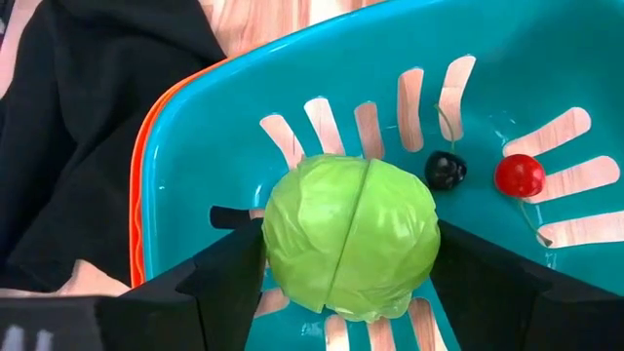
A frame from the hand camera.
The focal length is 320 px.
So how far away from us is the surface at (458, 319) in this picture (centimetres)? Number only. 8.3
Nearer to camera: the surface at (7, 282), or the surface at (494, 103)? surface at (494, 103)
Does the surface at (217, 78) lie farther from the camera than the surface at (207, 172)? (yes/no) No
